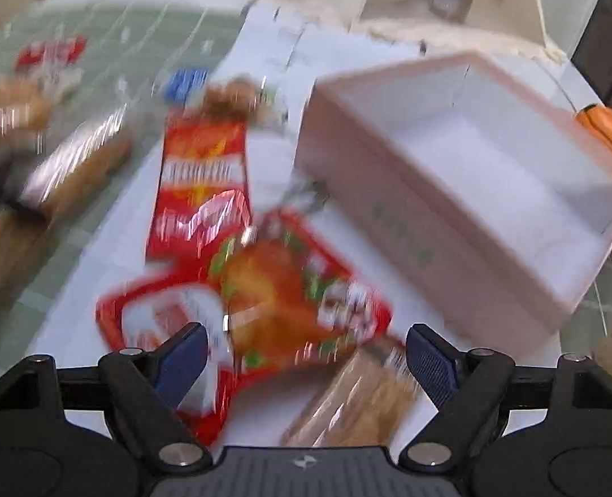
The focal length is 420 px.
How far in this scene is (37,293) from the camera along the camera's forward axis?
0.200m

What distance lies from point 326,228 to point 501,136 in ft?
0.682

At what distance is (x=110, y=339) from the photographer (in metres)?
0.187

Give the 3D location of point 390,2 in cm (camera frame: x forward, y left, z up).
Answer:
(55.6, -13.0, 37.5)

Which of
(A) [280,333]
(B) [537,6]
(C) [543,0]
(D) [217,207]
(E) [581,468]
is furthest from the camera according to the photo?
(C) [543,0]

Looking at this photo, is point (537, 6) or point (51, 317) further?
point (537, 6)

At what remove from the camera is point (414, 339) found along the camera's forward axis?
0.386ft

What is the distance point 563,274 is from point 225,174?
0.830ft

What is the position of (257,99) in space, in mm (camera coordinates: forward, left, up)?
(318, 39, 118)

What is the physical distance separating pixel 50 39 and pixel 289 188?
364 mm

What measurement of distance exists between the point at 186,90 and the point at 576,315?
352 millimetres

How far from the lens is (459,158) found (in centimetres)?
33.2

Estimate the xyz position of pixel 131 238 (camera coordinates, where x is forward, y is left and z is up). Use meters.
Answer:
(0.235, 0.103, 0.006)

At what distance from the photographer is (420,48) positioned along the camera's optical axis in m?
0.479

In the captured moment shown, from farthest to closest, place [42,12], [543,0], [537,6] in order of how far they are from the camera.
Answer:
[543,0], [537,6], [42,12]

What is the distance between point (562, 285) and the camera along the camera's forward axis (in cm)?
26.6

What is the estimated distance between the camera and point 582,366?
0.257 ft

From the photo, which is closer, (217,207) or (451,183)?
(217,207)

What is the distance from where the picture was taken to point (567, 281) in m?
0.269

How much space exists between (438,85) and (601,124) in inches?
6.74

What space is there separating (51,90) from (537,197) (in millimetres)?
439

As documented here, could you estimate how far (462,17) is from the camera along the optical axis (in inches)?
23.05

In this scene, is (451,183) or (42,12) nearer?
(451,183)
